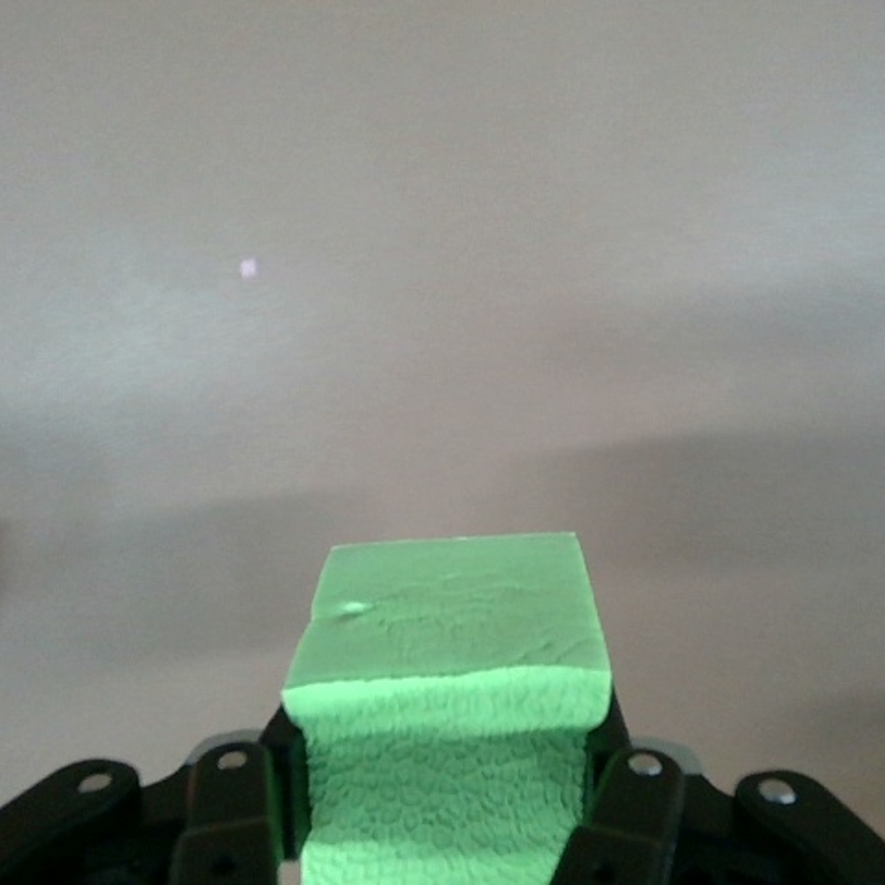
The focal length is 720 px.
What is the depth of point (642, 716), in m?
0.380
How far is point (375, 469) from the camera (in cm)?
35.3
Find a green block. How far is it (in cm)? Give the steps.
Position in the image: (448, 686)
Endpoints: (286, 709), (607, 709)
Span in the image = 607 − 286 = 321 px
Real span ≈ 5.9 cm
Depth = focal length × real span / span in the image = 720 × 5.9 / 321 = 13.2 cm
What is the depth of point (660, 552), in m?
0.365
